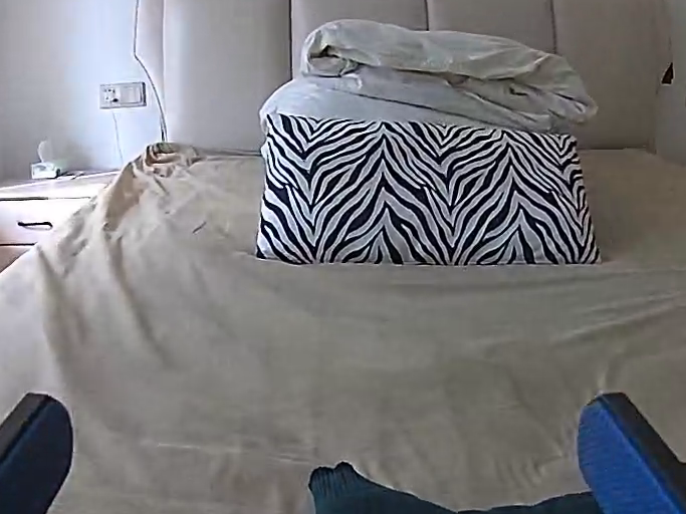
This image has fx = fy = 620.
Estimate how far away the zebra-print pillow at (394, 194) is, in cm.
111.6
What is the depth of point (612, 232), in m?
1.140
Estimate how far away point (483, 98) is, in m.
1.205
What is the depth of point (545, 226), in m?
1.016
